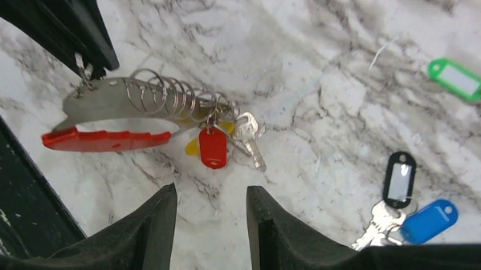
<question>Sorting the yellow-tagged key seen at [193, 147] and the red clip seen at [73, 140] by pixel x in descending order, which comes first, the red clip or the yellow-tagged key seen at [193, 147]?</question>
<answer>The yellow-tagged key.</answer>
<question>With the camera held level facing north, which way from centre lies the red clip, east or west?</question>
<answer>West.</answer>
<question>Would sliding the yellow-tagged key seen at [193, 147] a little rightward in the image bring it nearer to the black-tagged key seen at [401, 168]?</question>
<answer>Yes.</answer>
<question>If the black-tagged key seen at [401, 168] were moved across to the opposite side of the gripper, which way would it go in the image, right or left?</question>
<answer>Left.</answer>
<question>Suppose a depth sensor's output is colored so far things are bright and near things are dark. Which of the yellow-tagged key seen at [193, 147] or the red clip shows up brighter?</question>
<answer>The yellow-tagged key.</answer>
